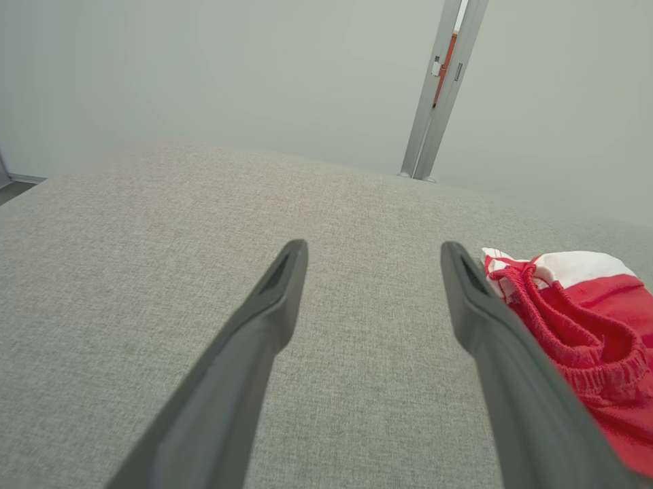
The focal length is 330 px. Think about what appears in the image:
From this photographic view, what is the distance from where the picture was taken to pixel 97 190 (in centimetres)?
34.8

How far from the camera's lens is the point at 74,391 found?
19.2cm

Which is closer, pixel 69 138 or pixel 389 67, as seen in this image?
pixel 389 67

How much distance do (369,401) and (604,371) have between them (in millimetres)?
135

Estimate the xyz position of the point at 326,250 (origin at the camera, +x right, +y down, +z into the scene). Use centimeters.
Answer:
(0.1, 0.5, 29.7)

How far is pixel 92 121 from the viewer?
0.790m

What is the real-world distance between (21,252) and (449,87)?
0.725 metres

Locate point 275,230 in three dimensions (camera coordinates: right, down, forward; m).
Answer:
(-0.047, -0.013, 0.313)

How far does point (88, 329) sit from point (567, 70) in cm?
87.1

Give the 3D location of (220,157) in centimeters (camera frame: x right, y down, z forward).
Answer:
(-13.5, -11.2, 43.6)

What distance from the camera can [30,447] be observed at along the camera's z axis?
17.0 cm

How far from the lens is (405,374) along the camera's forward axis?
0.214 m

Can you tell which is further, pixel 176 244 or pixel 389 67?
pixel 389 67

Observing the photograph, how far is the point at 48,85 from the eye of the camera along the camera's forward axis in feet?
2.457

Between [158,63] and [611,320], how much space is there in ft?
2.805

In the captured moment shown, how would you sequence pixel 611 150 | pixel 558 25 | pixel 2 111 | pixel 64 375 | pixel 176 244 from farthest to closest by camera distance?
1. pixel 2 111
2. pixel 611 150
3. pixel 558 25
4. pixel 176 244
5. pixel 64 375

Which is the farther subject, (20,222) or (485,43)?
(485,43)

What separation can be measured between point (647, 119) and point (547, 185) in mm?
252

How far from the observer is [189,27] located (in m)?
0.660

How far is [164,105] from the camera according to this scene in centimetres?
75.7

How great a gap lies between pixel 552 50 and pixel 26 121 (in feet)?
3.857

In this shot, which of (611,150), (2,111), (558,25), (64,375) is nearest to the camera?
(64,375)

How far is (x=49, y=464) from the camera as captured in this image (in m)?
0.166
